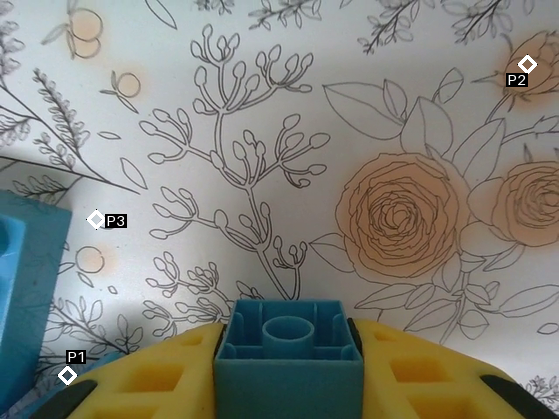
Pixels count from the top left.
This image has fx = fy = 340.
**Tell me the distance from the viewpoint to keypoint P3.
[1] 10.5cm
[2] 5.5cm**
1

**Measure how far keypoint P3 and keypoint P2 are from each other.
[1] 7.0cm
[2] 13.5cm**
2

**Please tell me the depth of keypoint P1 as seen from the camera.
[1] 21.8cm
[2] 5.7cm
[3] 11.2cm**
3

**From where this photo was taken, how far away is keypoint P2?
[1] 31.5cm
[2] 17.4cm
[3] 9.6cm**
3

